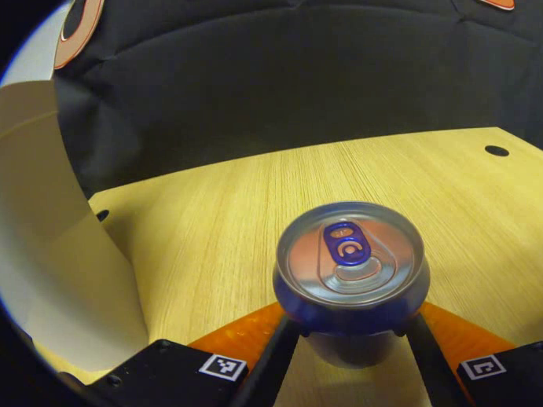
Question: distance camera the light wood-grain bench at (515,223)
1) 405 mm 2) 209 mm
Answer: 2

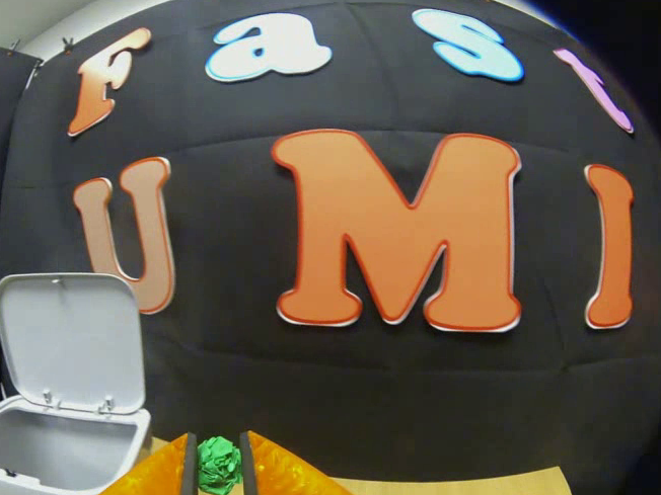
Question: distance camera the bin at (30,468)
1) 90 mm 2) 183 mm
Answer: 2

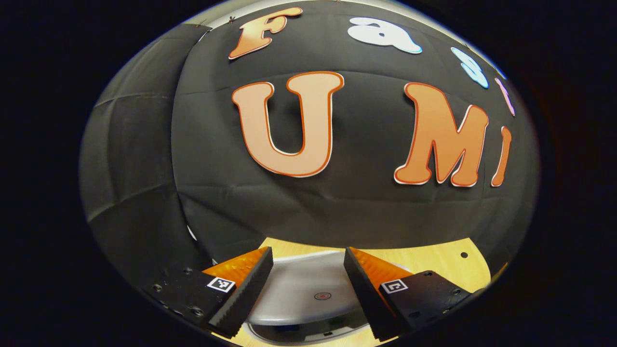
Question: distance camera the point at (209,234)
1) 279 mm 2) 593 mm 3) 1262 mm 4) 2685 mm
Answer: 2

